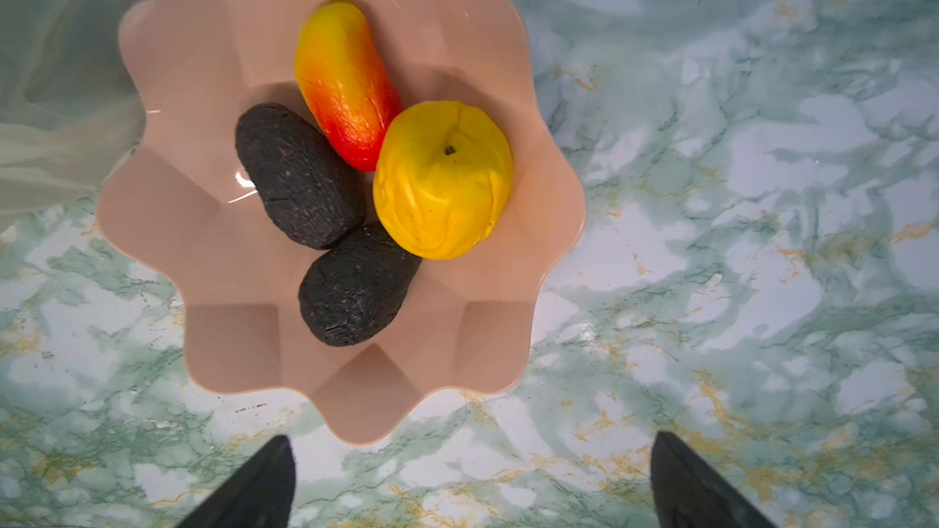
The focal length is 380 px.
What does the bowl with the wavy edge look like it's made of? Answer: It looks like it is made of smooth plastic.
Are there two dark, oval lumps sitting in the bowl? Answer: Yes, there are two.
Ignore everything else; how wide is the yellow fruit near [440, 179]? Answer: That'd be about 6.5cm.
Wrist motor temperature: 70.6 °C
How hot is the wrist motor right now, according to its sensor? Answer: It's at 70.6 °C.
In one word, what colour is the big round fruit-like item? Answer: Yellow
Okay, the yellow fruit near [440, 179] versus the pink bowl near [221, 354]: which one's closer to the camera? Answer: Going with the yellow fruit.
